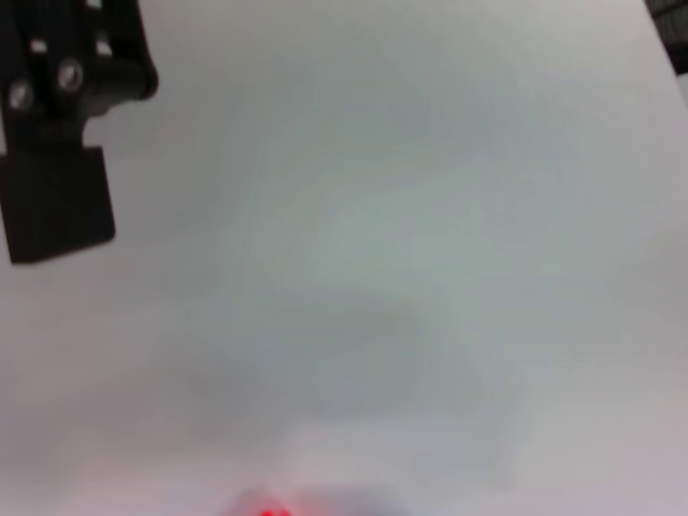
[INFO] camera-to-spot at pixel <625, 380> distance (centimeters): 23.5
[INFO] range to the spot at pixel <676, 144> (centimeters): 24.9
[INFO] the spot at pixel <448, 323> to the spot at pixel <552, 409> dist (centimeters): 4.7
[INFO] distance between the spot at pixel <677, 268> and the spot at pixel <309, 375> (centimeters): 14.0
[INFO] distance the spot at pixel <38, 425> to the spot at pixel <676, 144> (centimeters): 25.6
